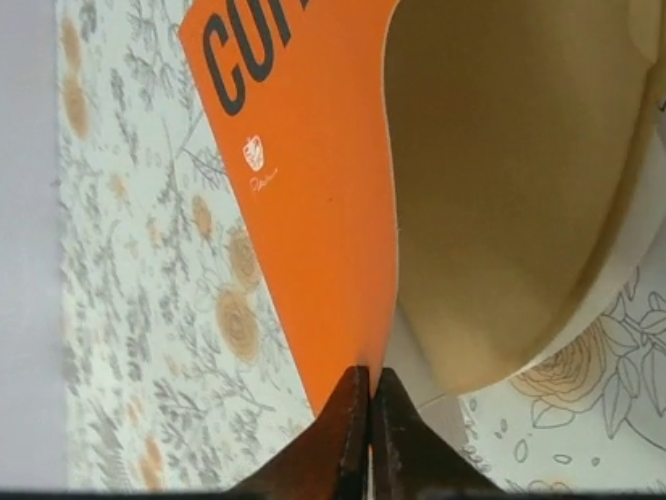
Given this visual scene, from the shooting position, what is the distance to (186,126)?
0.31 m

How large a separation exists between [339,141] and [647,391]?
99mm

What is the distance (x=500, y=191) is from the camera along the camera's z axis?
15.9 centimetres

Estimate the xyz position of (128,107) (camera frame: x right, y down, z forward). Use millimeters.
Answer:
(-111, -77, 359)

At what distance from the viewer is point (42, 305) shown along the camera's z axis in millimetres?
577

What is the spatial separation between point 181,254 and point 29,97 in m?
0.18

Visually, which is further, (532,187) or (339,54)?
(532,187)

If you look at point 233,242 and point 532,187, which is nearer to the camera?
point 532,187

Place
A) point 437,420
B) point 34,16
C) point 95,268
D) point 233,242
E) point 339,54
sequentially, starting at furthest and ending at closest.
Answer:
point 95,268, point 34,16, point 233,242, point 437,420, point 339,54

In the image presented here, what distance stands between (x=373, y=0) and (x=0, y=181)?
43.0 centimetres

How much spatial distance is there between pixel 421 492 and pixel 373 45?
0.08 meters

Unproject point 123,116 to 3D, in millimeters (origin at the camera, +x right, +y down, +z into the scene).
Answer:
(-117, -74, 368)

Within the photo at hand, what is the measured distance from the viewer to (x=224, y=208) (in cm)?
30.0

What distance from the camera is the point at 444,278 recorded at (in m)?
0.18

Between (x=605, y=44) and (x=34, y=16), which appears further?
(x=34, y=16)

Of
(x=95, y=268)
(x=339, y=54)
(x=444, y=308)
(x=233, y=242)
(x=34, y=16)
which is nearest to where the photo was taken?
(x=339, y=54)

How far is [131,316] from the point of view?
44.3 cm

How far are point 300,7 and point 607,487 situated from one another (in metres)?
0.15

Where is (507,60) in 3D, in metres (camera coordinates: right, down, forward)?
(0.040, -0.044, 0.147)

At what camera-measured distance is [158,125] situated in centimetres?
33.5

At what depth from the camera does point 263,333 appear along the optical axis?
30.2 cm

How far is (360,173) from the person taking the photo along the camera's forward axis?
13.1 centimetres
